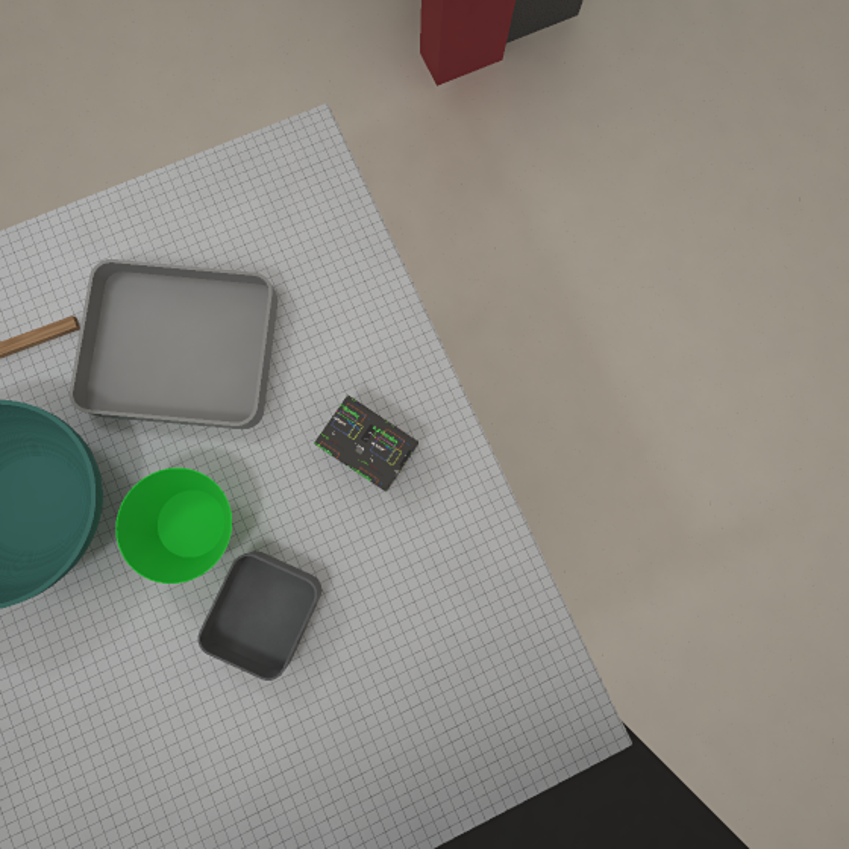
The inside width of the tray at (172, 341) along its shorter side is 0.173 meters.
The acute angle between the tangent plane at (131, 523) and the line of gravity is 24°.
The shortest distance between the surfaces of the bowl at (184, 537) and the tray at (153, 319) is 0.058 meters.
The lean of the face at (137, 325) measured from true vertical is 90°.
